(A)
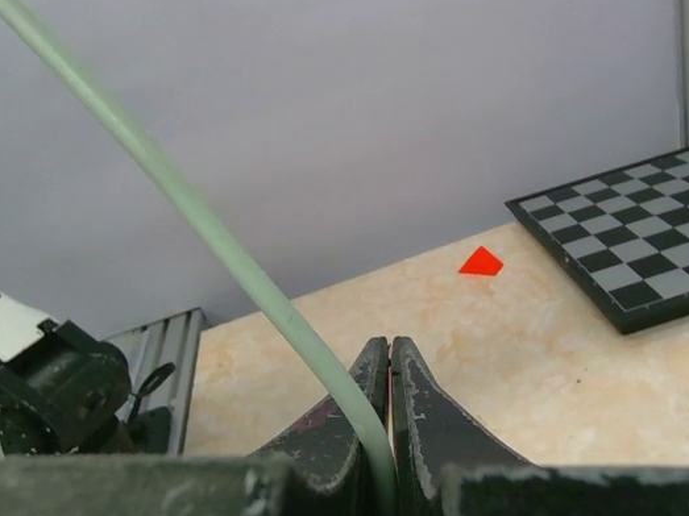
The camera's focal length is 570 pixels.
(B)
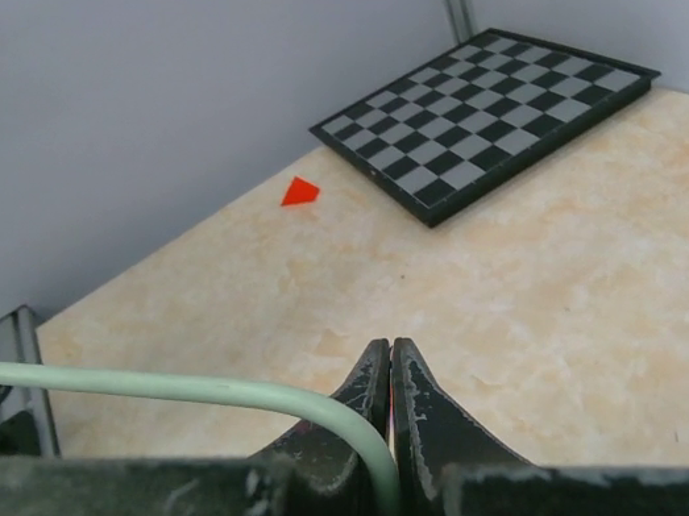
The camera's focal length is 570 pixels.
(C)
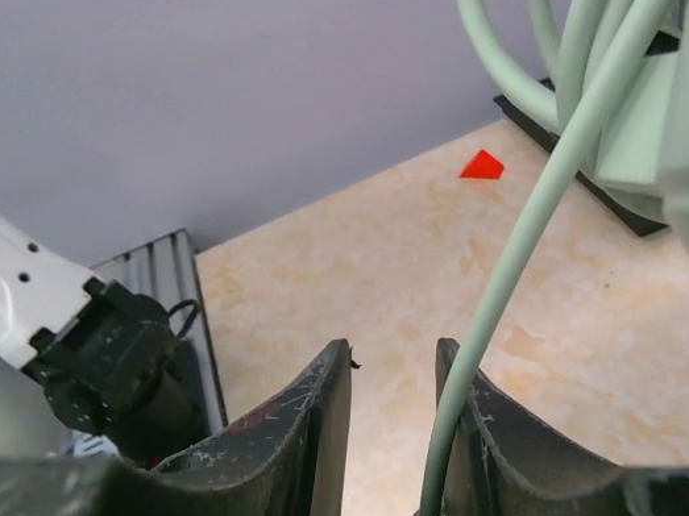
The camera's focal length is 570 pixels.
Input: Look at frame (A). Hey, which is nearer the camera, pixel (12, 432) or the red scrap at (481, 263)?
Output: Pixel (12, 432) sits closer.
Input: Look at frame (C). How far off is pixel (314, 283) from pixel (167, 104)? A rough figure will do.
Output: Best guess: 261 mm.
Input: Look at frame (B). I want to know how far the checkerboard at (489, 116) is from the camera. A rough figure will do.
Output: Around 646 mm.
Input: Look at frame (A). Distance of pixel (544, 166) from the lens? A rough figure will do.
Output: The depth is 755 mm.
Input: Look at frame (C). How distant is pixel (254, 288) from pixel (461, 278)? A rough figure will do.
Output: Somewhere around 219 mm.
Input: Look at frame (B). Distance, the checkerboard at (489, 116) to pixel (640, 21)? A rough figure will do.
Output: Looks like 201 mm.
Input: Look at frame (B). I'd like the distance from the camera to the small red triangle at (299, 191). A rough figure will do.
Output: Somewhere near 708 mm.
